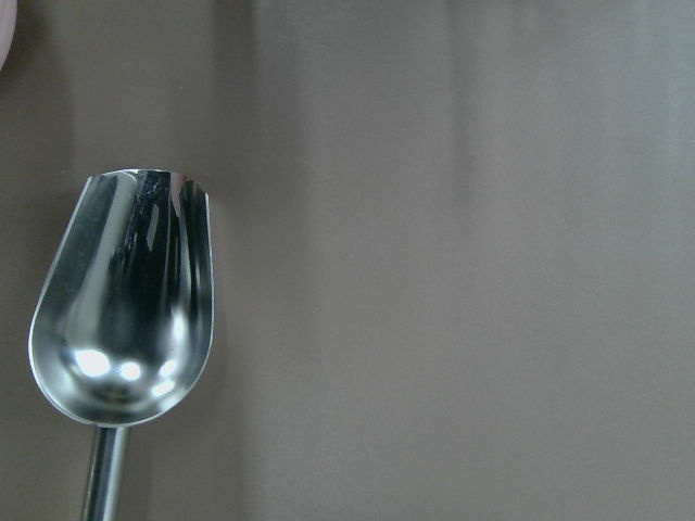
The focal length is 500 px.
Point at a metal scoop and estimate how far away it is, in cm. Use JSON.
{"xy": [124, 303], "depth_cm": 27.4}
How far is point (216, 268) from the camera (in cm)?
31.5
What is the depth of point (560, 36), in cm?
32.0
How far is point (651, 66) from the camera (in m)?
0.324
